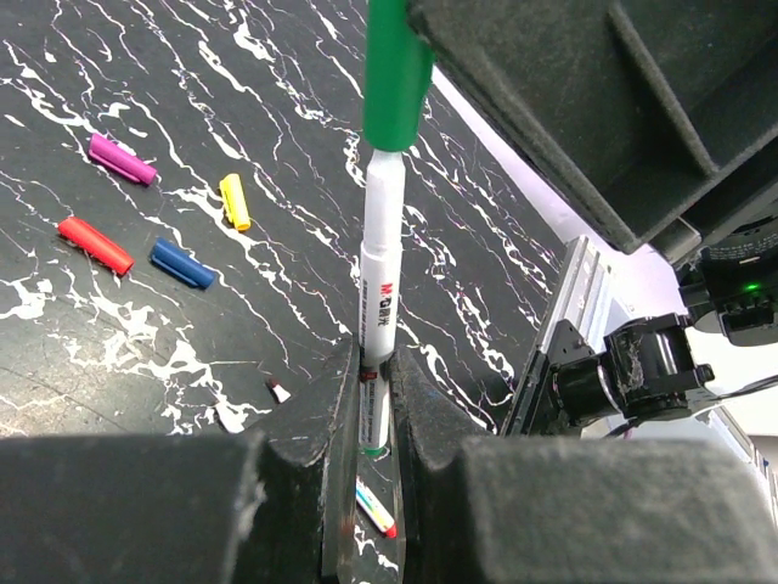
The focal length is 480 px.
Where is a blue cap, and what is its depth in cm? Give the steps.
Location: (172, 258)
Edges: (153, 248), (210, 283)
Size in pixels = √((210 - 153)² + (283 - 248)²) = 67 px
Actual size ≈ 4.0 cm
Depth = focal length × actual size / size in pixels = 480 × 4.0 / 67 = 28.7 cm
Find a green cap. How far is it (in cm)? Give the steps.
Location: (398, 69)
Edges: (365, 74), (430, 77)
Size in pixels = √((430 - 365)² + (77 - 74)²) = 65 px
Actual size ≈ 1.1 cm
Depth = focal length × actual size / size in pixels = 480 × 1.1 / 65 = 8.1 cm
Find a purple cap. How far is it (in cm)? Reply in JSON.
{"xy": [103, 151], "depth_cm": 29.6}
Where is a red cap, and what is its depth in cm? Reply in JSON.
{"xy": [77, 230], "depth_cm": 26.7}
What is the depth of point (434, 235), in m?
0.488
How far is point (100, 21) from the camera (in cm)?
34.2
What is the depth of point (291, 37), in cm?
47.1
